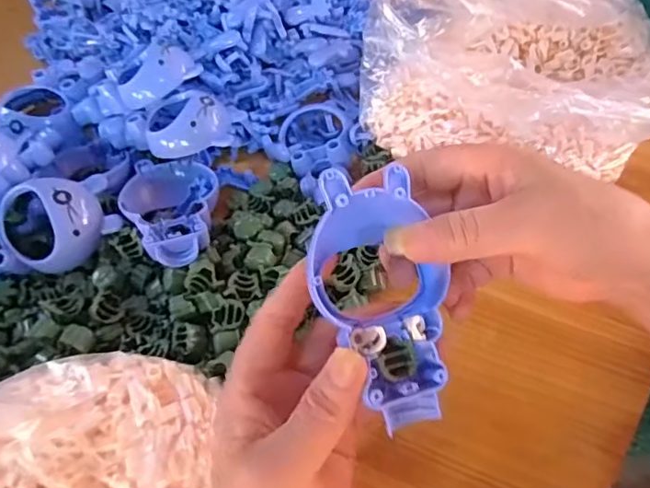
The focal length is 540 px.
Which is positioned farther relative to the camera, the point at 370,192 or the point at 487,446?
the point at 487,446

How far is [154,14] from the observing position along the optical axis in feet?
1.581

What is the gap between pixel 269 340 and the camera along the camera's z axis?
0.235 metres

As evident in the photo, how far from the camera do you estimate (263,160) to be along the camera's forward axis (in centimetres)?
43.0

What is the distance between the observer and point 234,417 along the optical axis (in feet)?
0.709

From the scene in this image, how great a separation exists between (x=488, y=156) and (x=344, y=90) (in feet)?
0.780

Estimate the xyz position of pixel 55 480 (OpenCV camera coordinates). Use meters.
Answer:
(-0.125, 0.113, 0.285)

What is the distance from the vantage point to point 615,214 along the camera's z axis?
201mm

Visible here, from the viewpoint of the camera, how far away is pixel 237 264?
0.353 meters

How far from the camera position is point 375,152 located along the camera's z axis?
1.307 feet

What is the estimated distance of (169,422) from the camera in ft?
0.939

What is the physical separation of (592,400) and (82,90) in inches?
16.77

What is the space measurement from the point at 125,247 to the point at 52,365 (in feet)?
0.312

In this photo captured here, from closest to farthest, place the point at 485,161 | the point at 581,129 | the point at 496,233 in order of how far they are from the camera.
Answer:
the point at 496,233 < the point at 485,161 < the point at 581,129

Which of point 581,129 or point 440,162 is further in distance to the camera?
point 581,129

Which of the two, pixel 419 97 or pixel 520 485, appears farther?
pixel 419 97

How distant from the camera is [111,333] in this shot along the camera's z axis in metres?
0.349

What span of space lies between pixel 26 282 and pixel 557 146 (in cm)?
35.6

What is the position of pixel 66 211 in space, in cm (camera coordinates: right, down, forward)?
(-15.2, -2.0, 36.5)

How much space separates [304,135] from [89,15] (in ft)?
0.860

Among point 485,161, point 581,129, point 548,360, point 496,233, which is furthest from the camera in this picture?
point 581,129

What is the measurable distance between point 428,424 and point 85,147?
0.322 meters

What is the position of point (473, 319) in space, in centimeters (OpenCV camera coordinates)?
(9.4, 4.8, 32.6)
